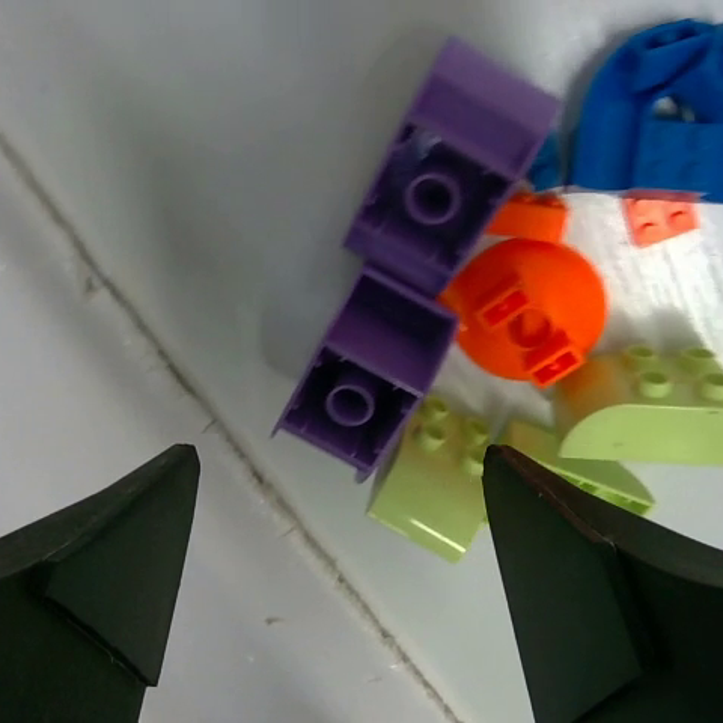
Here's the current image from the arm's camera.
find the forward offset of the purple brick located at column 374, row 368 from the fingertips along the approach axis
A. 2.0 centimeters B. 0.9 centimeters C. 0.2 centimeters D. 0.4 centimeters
A
